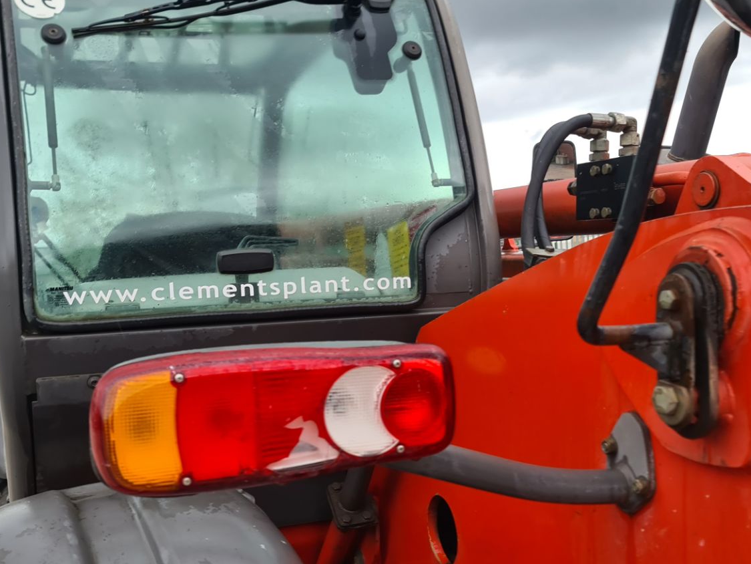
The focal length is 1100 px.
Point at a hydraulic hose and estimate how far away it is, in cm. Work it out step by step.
Position in the image: (537, 186)
Edge pixels: (524, 263), (567, 118)
Span in the image = √((567 − 524)² + (263 − 118)²) = 151 px
True span ≈ 27.1 cm
Distance from the camera = focal length × true span / span in the image = 1100 × 27.1 / 151 = 197.4 cm
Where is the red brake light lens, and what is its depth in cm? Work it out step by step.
Position in the image: (268, 414)
Edge pixels: (91, 435), (452, 394)
Span in the image = √((452 − 91)² + (435 − 394)²) = 363 px
True span ≈ 33.8 cm
Distance from the camera = focal length × true span / span in the image = 1100 × 33.8 / 363 = 102.4 cm
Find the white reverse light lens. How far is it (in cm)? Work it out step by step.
Position in the image: (358, 412)
Edge pixels: (358, 368), (360, 457)
Span in the image = √((360 − 358)² + (457 − 368)²) = 89 px
True span ≈ 8.5 cm
Distance from the camera = focal length × true span / span in the image = 1100 × 8.5 / 89 = 105.1 cm
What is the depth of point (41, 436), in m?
1.717
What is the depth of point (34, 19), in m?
1.824
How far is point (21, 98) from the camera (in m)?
1.780
